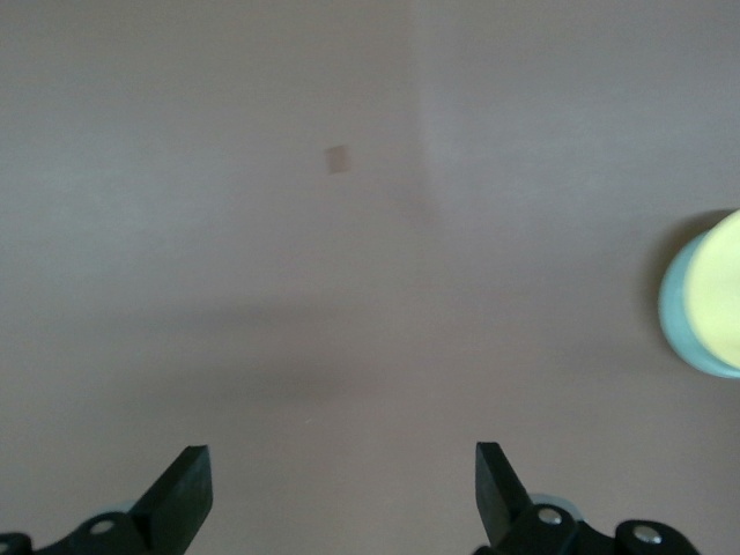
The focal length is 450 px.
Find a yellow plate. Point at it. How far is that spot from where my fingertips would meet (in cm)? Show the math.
Where the fingertips would meet: at (345, 451), depth: about 16.4 cm
Yellow plate: at (712, 276), depth: about 48.1 cm
Forward = object depth - fingertip depth = 48.1 - 16.4 = 31.7 cm
Right of the fingertips: about 37.8 cm
Down from the fingertips: about -6.8 cm
Straight-line distance = sqrt(forward^2 + right^2 + down^2) = sqrt(31.7^2 + 37.8^2 + (-6.8)^2) = 49.8 cm
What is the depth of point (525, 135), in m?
0.50
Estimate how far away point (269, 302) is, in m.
0.54
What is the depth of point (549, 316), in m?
0.52
